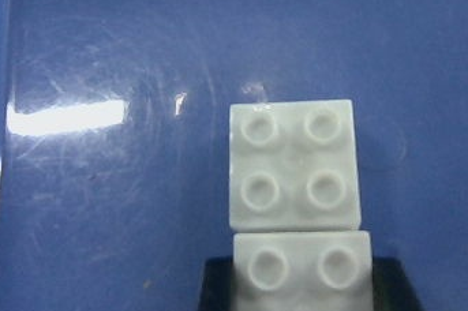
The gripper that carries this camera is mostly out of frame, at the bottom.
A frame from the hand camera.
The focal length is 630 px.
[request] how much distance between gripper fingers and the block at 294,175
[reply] 0.03 metres
